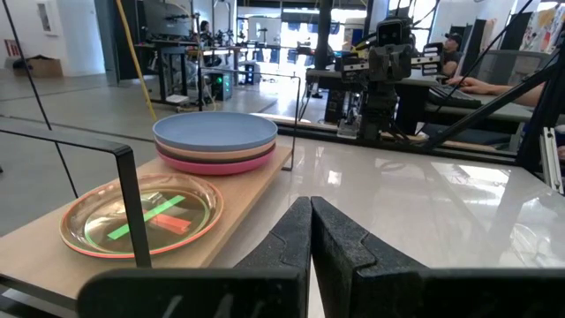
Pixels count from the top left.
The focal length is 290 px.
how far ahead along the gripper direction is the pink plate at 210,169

0.281 m

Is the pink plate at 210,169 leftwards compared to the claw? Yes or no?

yes

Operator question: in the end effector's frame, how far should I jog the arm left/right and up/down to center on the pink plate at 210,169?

left: 0.117 m and down: 0.093 m

